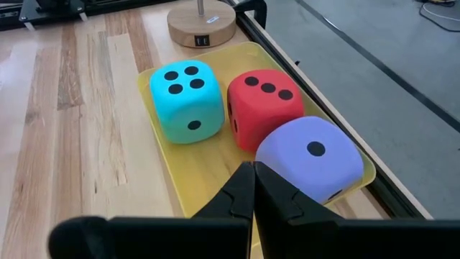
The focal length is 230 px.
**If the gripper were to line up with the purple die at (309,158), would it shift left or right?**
right

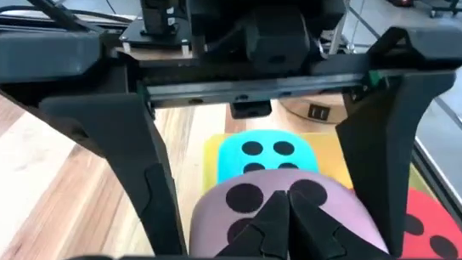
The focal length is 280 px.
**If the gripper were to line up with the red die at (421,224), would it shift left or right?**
right

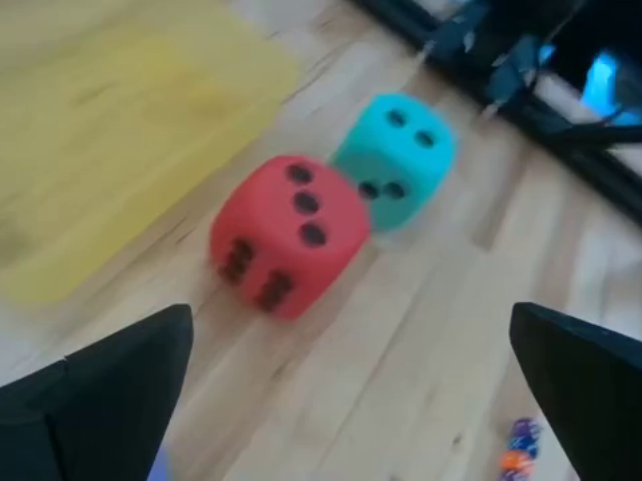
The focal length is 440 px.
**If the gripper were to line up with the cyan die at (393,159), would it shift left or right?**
right

